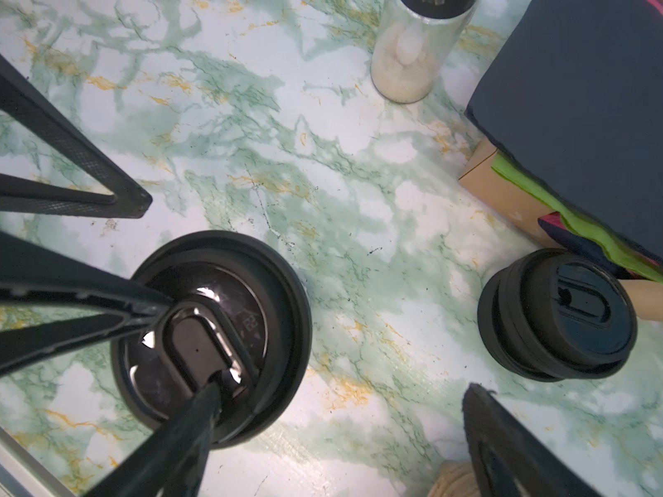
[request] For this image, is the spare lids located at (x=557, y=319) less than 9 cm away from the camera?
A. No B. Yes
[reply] A
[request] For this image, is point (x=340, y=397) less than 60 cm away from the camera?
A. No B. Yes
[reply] B
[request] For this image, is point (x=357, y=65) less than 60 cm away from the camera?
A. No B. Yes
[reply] B
